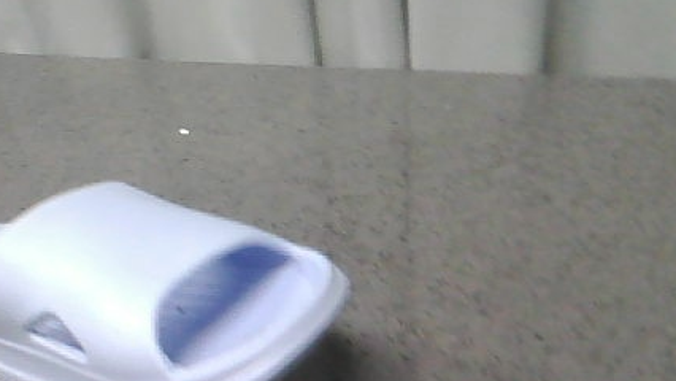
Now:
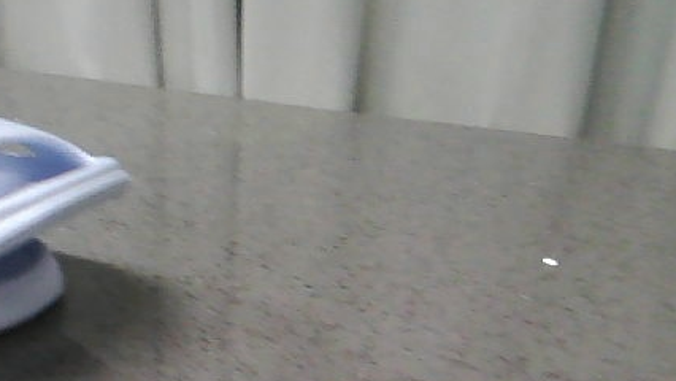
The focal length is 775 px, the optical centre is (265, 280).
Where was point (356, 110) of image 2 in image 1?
[547, 70]
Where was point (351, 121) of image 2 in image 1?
[545, 89]
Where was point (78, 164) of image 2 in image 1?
[288, 256]
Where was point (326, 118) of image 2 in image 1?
[514, 88]
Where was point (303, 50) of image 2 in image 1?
[481, 9]
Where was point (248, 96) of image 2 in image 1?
[419, 66]
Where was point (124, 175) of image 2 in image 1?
[345, 275]
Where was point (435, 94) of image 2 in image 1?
[643, 43]
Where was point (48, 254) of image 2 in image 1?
hidden
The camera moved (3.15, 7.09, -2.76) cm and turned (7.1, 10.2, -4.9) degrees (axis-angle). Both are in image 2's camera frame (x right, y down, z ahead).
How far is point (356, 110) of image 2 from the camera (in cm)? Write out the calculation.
Same point in image 1: (547, 70)
Lens distortion: small
Corrected for the turn = (547, 70) rotated by (-7.1, -10.2, 4.9) degrees = (406, 195)
Disparity in y = 195 - 110 = 85 px
Pixels from centre = 195 - 280 = -85 px
Depth = (focal length * move down - pixels from centre * move ahead) / disparity = (775 * 7.09 - (-85) * (-2.76)) / 85 = (5494.75 - 234.6) / 85 = 5260.15 / 85 = 61.9 cm
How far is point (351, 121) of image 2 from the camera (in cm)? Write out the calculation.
Same point in image 1: (545, 89)
Lens distortion: small
Corrected for the turn = (545, 89) rotated by (-7.1, -10.2, 4.9) degrees = (403, 212)
Disparity in y = 212 - 121 = 91 px
Pixels from centre = 212 - 280 = -68 px
Depth = (focal length * move down - pixels from centre * move ahead) / disparity = (775 * 7.09 - (-68) * (-2.76)) / 91 = (5494.75 - 187.68) / 91 = 5307.07 / 91 = 58.3 cm
